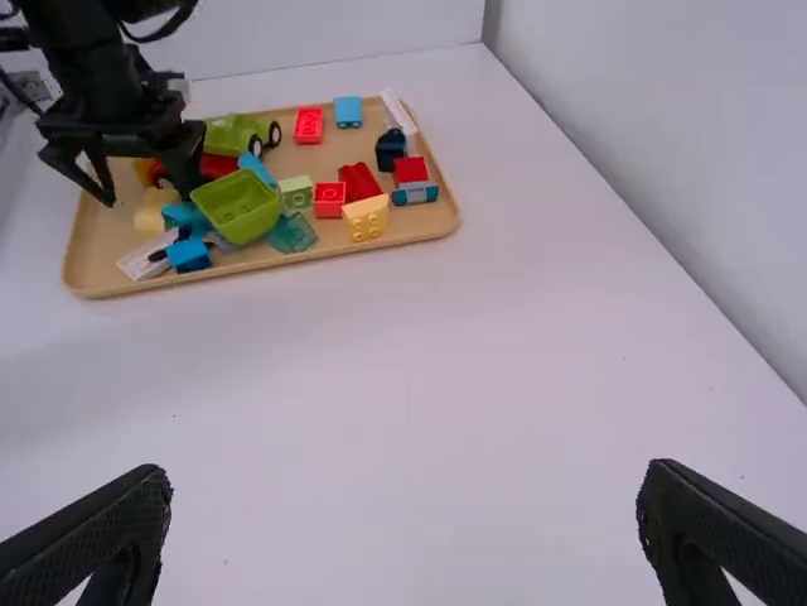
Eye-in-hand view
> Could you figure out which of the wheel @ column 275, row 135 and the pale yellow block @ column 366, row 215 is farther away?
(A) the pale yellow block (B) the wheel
(B) the wheel
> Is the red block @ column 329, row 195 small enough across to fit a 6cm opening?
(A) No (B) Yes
(B) Yes
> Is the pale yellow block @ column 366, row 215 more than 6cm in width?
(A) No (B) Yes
(A) No
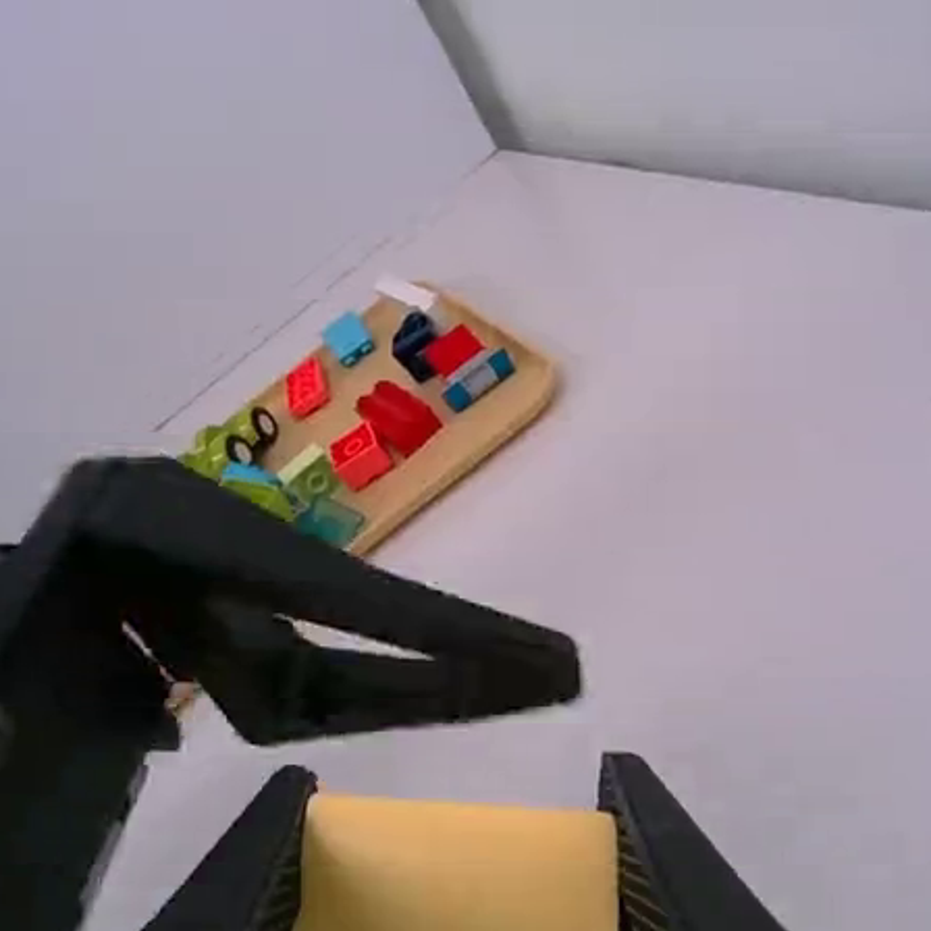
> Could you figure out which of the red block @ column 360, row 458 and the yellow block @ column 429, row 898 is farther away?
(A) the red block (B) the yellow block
(A) the red block
